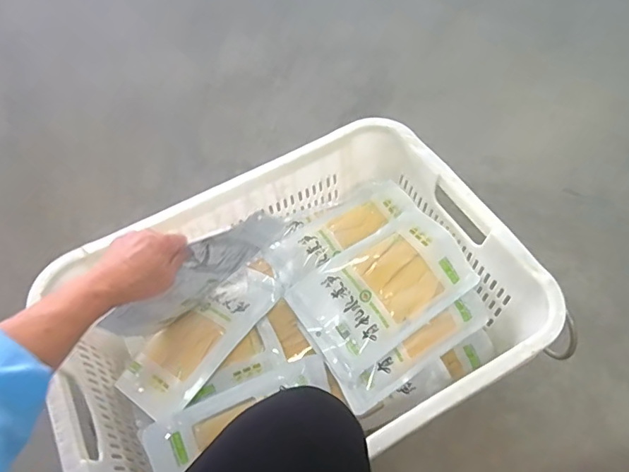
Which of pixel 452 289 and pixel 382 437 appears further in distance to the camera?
pixel 452 289

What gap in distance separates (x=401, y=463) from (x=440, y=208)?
0.39 meters

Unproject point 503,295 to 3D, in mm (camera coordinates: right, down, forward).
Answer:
(267, 84, 690)

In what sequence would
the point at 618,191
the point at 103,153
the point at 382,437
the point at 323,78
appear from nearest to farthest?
1. the point at 382,437
2. the point at 618,191
3. the point at 103,153
4. the point at 323,78

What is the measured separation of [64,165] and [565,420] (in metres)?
1.07

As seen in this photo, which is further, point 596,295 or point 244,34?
point 244,34

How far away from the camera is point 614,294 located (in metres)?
0.84

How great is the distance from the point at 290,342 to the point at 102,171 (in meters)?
0.66

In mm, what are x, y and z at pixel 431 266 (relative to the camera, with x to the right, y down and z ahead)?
(171, 44, 713)

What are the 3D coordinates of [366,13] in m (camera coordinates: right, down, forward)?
(0.139, -0.600, 1.315)

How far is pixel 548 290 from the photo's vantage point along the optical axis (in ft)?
1.99

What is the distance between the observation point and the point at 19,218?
3.363ft

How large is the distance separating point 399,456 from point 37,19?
4.842 feet

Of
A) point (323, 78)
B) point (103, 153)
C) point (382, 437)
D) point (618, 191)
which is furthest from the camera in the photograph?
point (323, 78)

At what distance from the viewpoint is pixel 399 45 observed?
1234mm

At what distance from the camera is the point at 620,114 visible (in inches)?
42.96

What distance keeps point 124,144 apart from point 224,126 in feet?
0.78

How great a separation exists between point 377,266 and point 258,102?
0.59 metres

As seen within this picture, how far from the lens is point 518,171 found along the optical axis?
1.03 metres

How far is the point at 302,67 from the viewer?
1.21 metres

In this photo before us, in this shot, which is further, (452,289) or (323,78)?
(323,78)

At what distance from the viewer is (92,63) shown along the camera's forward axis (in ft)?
4.85

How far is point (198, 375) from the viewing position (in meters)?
0.65
